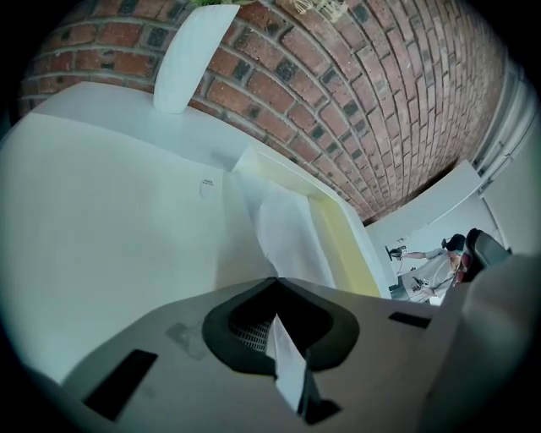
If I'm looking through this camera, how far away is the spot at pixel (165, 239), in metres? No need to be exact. It's about 0.08m away.
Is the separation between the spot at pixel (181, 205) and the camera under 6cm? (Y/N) N
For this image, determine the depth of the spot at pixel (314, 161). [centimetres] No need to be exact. 40cm from the camera.
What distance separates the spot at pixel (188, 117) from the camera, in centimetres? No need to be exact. It's roughly 17cm from the lens.
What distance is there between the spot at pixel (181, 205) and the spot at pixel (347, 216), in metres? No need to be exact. 0.24m
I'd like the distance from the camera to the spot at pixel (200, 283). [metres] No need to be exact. The depth is 0.08m.
